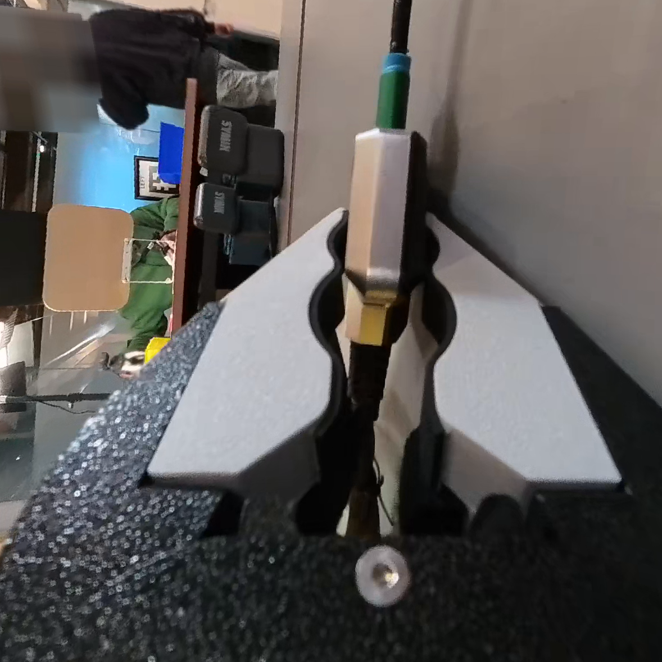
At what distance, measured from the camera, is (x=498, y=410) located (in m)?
0.073

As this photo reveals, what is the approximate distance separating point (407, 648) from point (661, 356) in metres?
0.066

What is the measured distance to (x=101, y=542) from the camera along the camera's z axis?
64 millimetres

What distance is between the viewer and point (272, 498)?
0.073m

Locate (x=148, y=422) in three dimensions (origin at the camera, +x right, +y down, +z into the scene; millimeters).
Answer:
(-27, 13, 77)

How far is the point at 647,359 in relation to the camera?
0.265ft

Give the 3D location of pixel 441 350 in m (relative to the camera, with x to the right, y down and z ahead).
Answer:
(0.026, 0.004, 0.104)

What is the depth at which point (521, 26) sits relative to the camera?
0.358ft

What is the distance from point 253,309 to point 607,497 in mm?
69

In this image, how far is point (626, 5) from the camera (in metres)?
0.078

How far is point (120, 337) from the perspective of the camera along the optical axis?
149.14 inches

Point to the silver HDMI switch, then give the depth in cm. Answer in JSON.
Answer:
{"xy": [379, 189], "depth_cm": 9.9}

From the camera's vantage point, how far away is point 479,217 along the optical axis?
0.433 ft
